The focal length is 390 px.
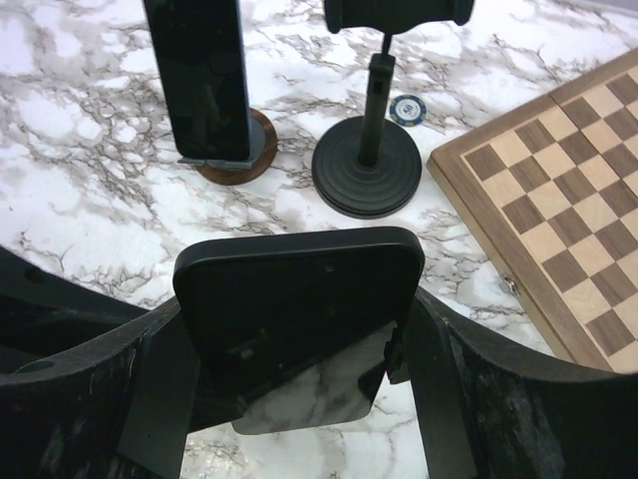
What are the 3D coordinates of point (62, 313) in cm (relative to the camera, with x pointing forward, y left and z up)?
(13.2, 8.8, -2.5)

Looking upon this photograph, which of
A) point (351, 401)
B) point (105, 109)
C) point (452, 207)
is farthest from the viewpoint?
point (105, 109)

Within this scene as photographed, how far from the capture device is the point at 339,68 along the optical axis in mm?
447

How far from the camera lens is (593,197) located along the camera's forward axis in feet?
1.200

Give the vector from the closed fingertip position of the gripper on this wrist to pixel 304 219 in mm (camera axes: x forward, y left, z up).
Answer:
(244, 11, 42)

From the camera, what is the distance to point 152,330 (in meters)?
0.099

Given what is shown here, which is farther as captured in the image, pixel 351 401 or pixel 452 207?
pixel 452 207

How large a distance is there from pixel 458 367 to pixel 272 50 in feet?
1.500

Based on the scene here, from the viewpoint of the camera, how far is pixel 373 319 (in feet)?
0.429

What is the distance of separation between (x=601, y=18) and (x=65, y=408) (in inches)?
24.38

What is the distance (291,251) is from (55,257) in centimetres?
38.4

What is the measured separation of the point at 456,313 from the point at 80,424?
0.090 m

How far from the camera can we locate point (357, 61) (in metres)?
0.450

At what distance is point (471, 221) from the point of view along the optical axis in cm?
37.4

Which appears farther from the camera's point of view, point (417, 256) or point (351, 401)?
point (351, 401)

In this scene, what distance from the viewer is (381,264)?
0.110 m

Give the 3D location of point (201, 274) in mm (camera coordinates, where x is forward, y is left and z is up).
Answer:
(104, 32, -9)

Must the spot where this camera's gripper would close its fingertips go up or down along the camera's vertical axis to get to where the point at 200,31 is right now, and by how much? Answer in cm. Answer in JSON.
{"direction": "up", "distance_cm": 17.7}

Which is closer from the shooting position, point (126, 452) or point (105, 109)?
point (126, 452)

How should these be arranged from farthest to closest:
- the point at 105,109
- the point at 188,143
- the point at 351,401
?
the point at 105,109 → the point at 188,143 → the point at 351,401

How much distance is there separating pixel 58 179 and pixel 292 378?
393 mm

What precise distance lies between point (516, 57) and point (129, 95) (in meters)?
0.448

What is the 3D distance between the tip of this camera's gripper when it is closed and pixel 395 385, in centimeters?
23.3

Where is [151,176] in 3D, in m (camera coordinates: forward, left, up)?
(0.412, 0.180, 0.069)

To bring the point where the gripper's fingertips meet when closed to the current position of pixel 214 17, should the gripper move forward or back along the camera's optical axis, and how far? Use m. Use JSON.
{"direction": "forward", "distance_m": 0.135}

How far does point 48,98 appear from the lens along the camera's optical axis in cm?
44.5

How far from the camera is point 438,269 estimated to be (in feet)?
1.229
